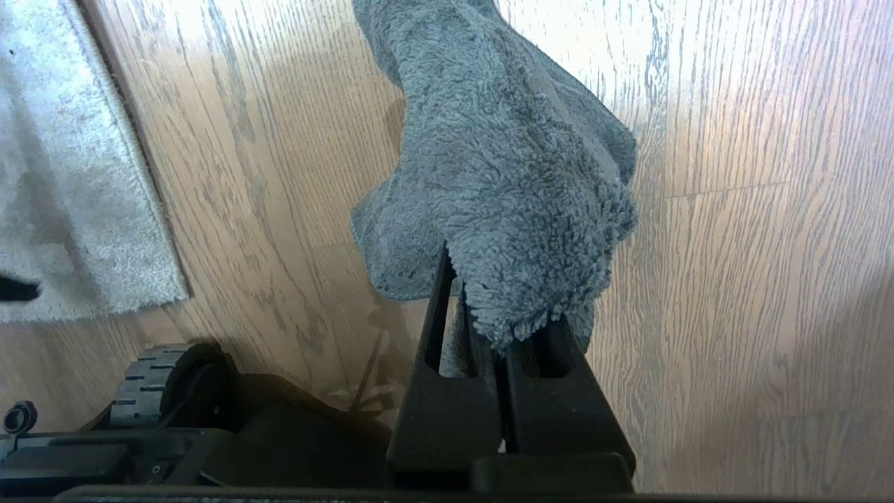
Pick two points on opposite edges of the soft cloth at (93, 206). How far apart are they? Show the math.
Physical size: about 28.3 cm
Edges: (93, 41), (93, 315)
Apparent size = 315 - 41 = 274 px
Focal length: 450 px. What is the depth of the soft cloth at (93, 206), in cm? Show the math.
Depth = focal length * physical size / apparent size = 450 * 28.3 / 274 = 46.5 cm
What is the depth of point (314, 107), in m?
0.435
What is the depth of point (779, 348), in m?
0.535
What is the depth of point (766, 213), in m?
0.471
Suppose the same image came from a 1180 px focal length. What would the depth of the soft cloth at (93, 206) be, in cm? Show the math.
Depth = focal length * physical size / apparent size = 1180 * 28.3 / 274 = 121.9 cm
